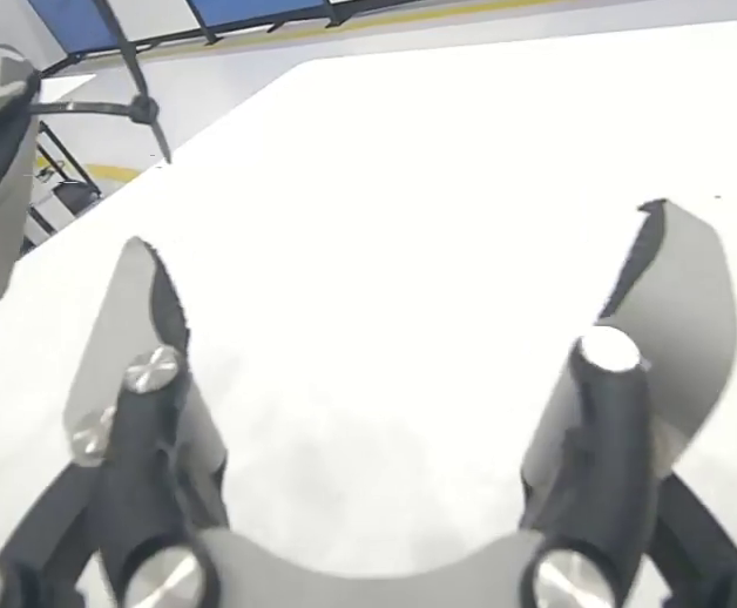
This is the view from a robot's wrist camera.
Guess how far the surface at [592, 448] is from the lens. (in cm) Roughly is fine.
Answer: 8
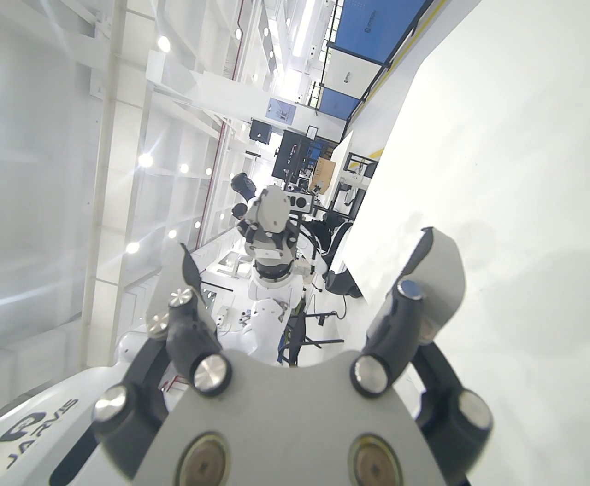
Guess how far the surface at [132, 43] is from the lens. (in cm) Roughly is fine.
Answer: 284
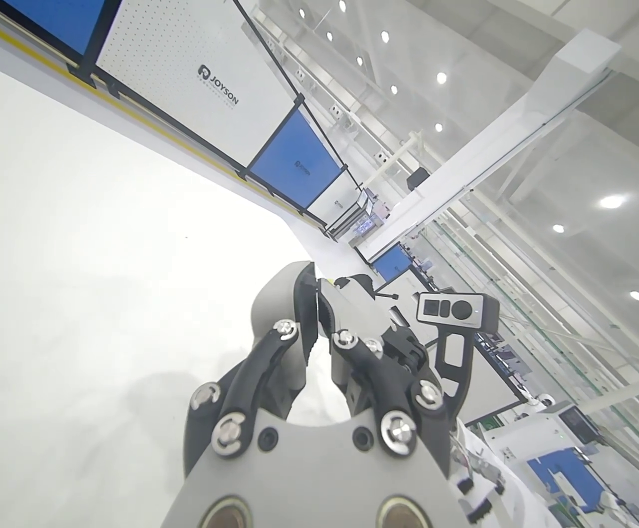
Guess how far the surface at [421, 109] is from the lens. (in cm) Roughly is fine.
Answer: 378
